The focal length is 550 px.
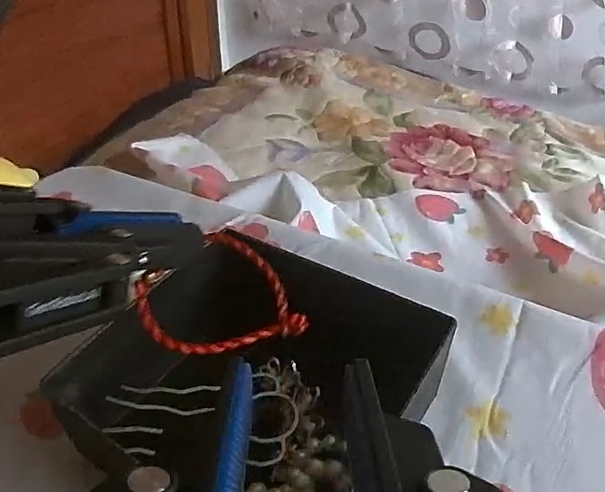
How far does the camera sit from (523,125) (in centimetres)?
114.2

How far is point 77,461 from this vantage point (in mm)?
233

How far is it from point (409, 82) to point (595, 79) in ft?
2.950

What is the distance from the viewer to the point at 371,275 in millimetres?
337

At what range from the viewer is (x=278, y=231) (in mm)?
377

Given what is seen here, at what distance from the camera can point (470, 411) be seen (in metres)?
0.254

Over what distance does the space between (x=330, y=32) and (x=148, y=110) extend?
1.141m

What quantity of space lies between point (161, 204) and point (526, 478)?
31.4 cm

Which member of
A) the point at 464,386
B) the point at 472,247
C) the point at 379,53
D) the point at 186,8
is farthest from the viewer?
the point at 379,53

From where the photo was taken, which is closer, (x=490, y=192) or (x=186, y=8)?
(x=490, y=192)

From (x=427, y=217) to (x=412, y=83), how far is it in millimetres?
558

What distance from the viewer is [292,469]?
0.215m

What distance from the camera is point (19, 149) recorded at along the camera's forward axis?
92.0cm

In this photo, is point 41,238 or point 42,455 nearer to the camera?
point 41,238

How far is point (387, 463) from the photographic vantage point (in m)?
0.084

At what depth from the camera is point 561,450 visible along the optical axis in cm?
23.0

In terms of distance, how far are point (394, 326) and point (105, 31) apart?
103.2 centimetres

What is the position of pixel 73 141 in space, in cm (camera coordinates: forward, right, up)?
(104.7, -47.2, 21.4)

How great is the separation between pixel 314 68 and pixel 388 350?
43.56 inches

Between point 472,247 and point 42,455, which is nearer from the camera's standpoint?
point 42,455

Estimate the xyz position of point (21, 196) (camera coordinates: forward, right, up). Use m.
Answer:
(0.197, -0.111, 0.020)

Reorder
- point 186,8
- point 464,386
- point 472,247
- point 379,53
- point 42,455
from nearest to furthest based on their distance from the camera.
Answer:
1. point 42,455
2. point 464,386
3. point 472,247
4. point 186,8
5. point 379,53

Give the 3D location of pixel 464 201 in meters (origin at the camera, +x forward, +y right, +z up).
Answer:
(0.887, 0.270, 0.074)
